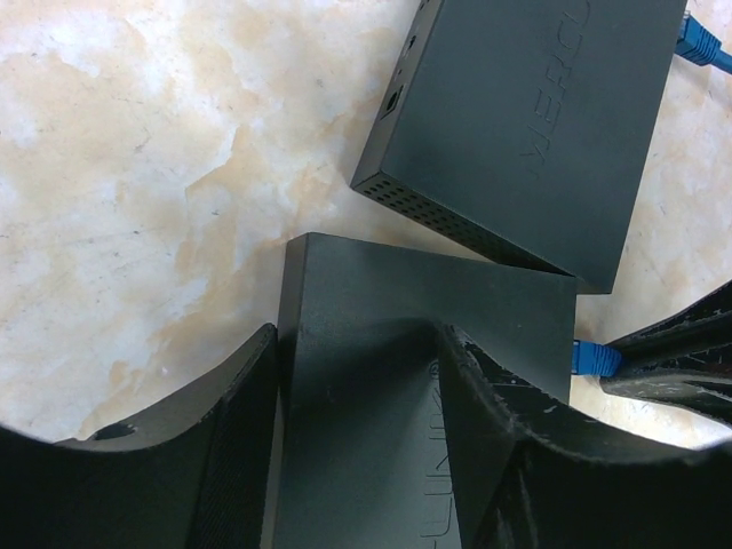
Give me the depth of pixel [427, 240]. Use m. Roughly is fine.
0.18 m.
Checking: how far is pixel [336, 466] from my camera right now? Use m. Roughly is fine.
0.14 m.
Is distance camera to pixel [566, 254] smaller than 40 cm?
Yes.
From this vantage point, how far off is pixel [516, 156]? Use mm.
167 mm.
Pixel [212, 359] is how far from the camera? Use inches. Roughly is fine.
6 in.
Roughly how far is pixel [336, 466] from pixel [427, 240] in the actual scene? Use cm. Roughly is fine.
8 cm.
